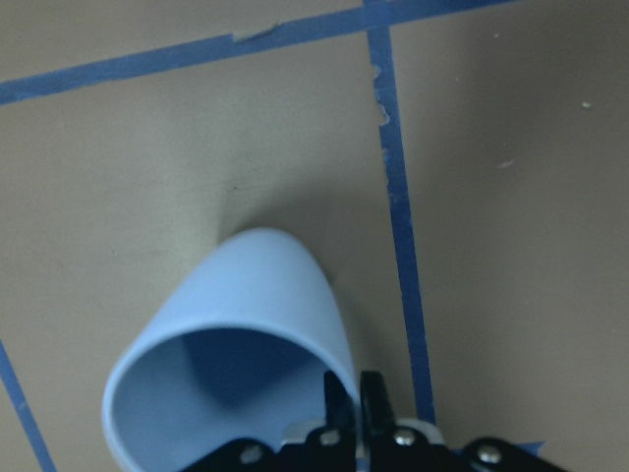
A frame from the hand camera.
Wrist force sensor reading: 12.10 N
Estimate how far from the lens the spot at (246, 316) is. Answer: 0.132m.
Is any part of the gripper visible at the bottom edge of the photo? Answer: Yes, dark parts of the gripper can be seen at the bottom edge.
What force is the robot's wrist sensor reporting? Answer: The wrist force sensor is reporting 12.10 N.
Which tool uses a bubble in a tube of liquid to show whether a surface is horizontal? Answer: A spirit level
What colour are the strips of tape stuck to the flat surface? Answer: Blue
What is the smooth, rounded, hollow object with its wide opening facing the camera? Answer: It looks like a plain cup.
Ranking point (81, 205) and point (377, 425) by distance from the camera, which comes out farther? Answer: It's point (81, 205).
